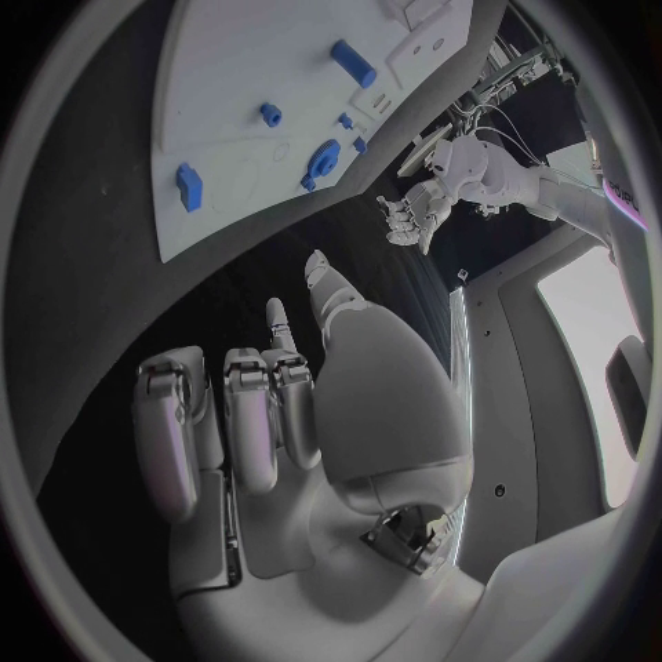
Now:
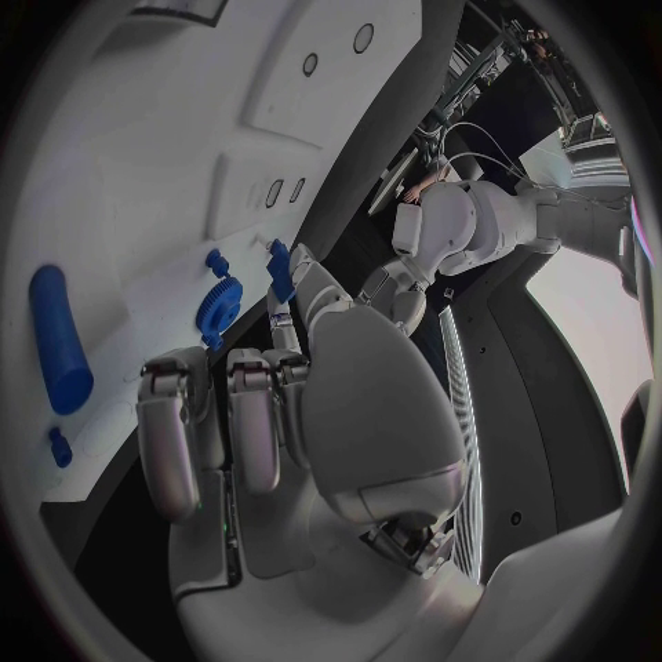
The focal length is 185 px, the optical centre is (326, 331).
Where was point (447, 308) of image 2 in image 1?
[459, 289]
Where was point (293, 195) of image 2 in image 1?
[382, 108]
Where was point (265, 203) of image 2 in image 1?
[374, 103]
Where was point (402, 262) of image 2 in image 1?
[436, 182]
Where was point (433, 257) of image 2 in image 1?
[457, 179]
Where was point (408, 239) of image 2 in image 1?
[443, 159]
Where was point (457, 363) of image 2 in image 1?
[461, 341]
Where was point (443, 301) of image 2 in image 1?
[456, 281]
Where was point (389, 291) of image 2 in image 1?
[425, 200]
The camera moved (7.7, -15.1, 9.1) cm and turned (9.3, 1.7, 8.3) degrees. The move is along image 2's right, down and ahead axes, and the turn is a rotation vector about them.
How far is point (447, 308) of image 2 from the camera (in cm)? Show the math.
In image 1: (459, 289)
Lens distortion: too large to triangulate
Depth ~ 281.6 cm
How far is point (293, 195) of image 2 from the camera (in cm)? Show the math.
In image 1: (382, 108)
Lens distortion: too large to triangulate
Depth ~ 16.5 cm
